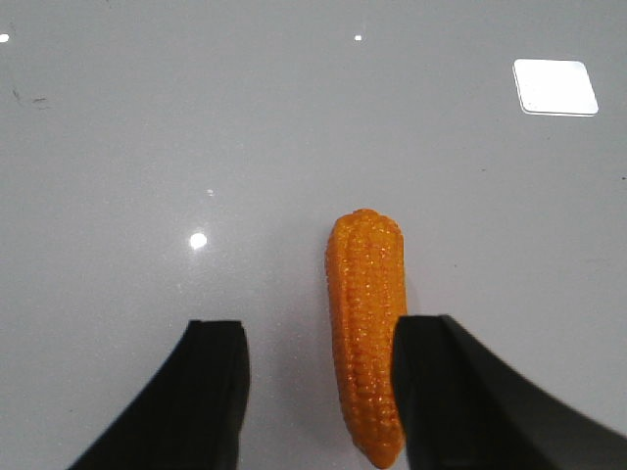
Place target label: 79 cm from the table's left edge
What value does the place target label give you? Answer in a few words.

79 cm

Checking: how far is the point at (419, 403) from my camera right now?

9 centimetres.

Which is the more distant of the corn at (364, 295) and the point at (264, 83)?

The point at (264, 83).

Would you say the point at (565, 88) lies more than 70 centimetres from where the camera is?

No.

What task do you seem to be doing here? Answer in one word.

Grasping

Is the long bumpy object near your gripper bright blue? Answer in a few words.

No, it's orange.

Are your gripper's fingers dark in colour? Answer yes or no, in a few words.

Yes, they're black.

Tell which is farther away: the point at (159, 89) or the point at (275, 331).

The point at (159, 89).

